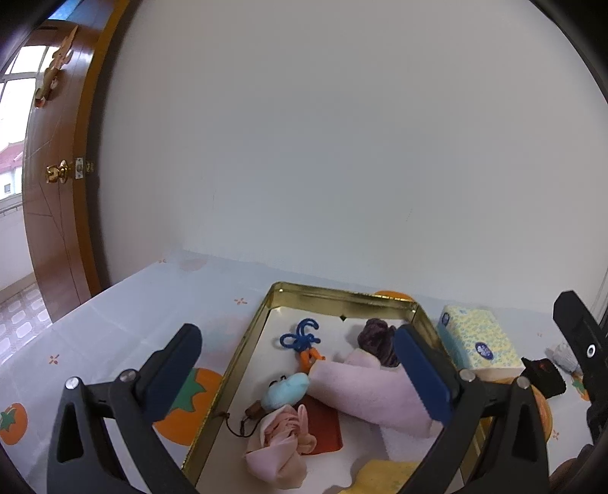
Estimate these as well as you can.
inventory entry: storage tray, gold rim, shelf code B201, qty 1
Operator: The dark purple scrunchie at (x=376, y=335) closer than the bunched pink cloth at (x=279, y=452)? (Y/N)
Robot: N
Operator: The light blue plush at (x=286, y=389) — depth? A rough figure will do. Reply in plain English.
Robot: In this image, the depth of the light blue plush at (x=286, y=389) is roughly 148 millimetres.
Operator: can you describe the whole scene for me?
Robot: a two-fingered black gripper with blue pads hangs over a tray holding pink cloths, a dark purple bunched item and a few small colourful objects. the tray sits on a light covering printed with orange fruit, with a patterned box and some other things to its right. behind it there's a bare white wall, and an open wooden door on the left.
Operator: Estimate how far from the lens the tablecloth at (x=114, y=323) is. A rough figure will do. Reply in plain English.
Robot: The distance from the camera to the tablecloth at (x=114, y=323) is 223 millimetres.
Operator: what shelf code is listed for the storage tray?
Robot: B201
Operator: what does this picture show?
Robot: a gripper reaching over a gold-rimmed tray of small cloth items and odds and ends, on a surface with an orange fruit print, with a plain wall behind.
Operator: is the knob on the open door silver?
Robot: no, it's gold-coloured
